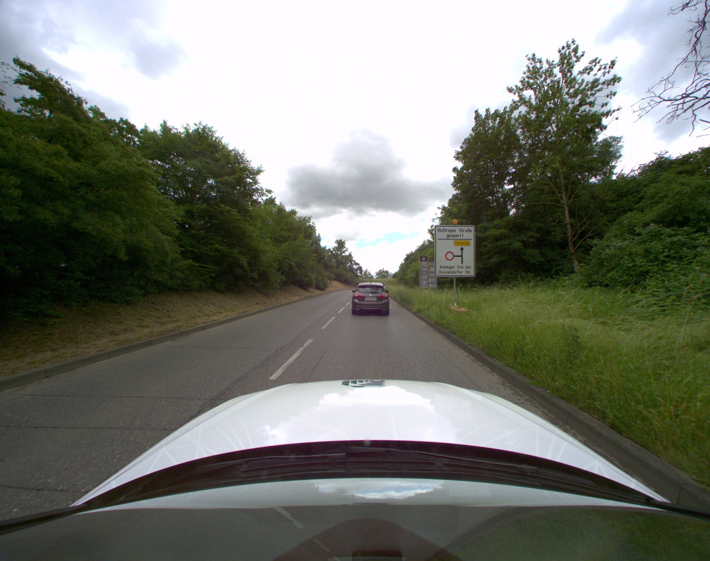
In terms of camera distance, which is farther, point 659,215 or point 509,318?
point 659,215

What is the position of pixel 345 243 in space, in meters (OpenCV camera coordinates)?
(-3.83, -9.21, 70.06)

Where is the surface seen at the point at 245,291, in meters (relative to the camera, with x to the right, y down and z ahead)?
(-7.50, 0.83, 17.43)

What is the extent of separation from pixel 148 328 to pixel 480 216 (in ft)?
62.7

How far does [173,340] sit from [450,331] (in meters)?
7.31

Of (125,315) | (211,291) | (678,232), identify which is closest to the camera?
(125,315)

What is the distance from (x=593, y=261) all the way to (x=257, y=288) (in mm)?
19932

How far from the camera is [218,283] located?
1441cm

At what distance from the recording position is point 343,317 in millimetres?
11329

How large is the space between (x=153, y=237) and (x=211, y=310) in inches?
172

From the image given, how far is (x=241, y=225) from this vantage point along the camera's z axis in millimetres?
13706

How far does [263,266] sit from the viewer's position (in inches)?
738

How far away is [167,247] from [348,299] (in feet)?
52.0

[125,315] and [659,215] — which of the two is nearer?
[125,315]

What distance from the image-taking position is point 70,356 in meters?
4.93

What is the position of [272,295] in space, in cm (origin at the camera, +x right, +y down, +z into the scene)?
(-665, 127, 2023)

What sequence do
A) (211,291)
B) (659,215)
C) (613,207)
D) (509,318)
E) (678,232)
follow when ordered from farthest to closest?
(613,207), (211,291), (659,215), (678,232), (509,318)

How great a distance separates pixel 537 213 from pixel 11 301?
24.8 m

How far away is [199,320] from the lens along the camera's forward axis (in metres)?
9.65

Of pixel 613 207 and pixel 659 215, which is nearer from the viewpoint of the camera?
pixel 659 215

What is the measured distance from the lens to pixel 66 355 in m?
4.95

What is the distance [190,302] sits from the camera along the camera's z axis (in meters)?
11.6

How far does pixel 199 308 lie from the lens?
37.9ft
